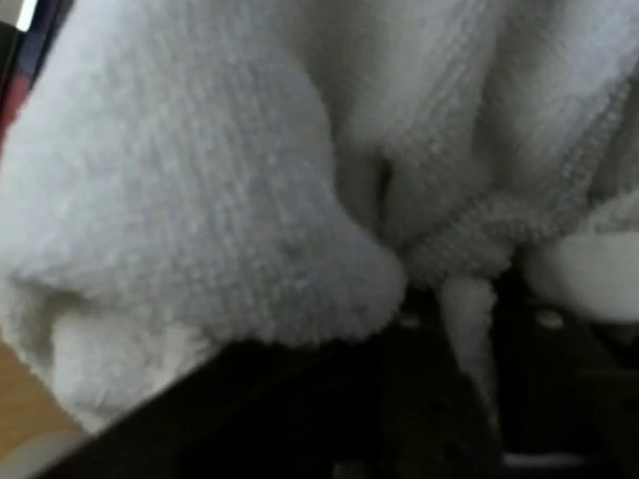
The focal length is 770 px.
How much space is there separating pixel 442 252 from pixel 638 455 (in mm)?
52

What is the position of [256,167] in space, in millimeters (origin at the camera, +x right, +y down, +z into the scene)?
(-8, -10, 102)

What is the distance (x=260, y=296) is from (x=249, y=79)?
30 millimetres

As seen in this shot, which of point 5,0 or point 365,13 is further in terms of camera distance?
point 5,0

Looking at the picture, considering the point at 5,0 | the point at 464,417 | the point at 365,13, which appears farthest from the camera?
the point at 5,0

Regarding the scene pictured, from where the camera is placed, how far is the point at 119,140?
0.10m

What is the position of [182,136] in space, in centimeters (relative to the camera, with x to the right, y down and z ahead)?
(-1.8, -1.4, 10.1)

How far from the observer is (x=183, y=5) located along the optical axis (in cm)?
10.3

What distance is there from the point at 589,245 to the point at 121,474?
84mm

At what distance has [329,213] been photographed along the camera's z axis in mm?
108

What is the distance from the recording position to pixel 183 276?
10.1 cm

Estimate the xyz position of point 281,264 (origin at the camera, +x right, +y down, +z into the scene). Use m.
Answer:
(-0.005, 0.003, 0.104)

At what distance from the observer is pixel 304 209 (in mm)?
104

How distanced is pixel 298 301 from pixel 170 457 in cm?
2.8

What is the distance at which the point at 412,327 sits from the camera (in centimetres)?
12.7

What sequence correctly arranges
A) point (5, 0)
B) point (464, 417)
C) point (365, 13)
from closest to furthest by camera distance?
point (464, 417), point (365, 13), point (5, 0)

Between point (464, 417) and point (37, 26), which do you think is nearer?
point (464, 417)

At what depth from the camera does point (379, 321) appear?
0.400ft

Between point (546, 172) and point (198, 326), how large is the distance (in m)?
0.06

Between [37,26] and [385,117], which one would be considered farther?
[37,26]

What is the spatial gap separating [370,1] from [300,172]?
0.03 meters

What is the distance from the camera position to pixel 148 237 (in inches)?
3.95

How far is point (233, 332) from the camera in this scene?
0.11 metres
